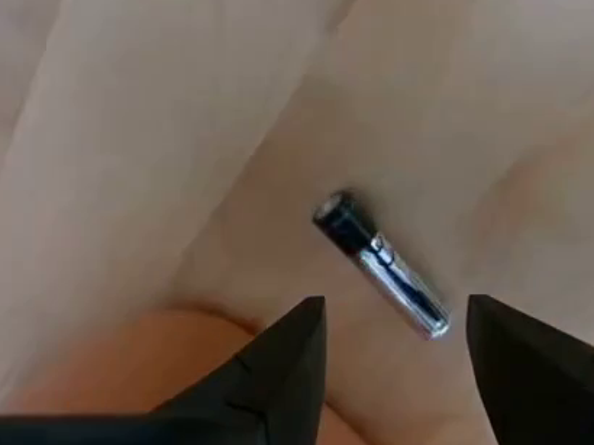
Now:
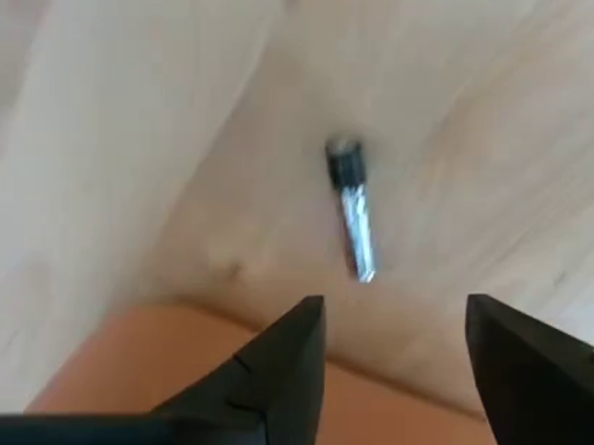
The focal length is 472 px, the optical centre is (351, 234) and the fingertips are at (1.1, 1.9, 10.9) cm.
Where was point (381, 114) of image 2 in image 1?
[429, 165]
